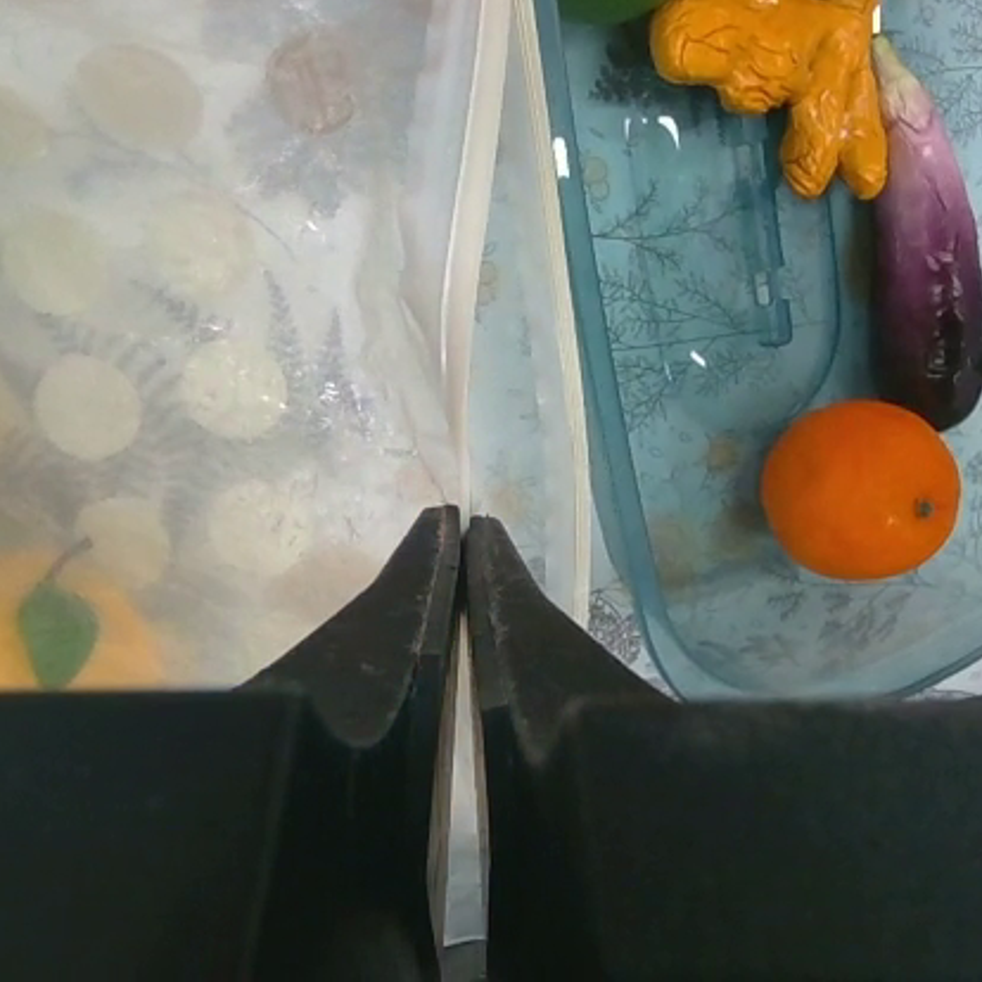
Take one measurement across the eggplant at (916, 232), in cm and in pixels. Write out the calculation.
Physical size ≈ 4.1 cm
Endpoints: (876, 234), (975, 230)
Size in the image = √((975 - 876)² + (234 - 230)²) = 99 px
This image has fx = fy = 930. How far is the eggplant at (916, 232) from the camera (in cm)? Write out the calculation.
Distance from the camera = focal length × physical size / size in the image = 930 × 4.1 / 99 = 38.5 cm
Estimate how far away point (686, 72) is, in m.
0.325
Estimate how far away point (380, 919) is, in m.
0.059
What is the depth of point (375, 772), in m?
0.045
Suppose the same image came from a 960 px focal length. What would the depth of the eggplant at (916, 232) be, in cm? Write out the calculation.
Distance from the camera = focal length × physical size / size in the image = 960 × 4.1 / 99 = 39.8 cm
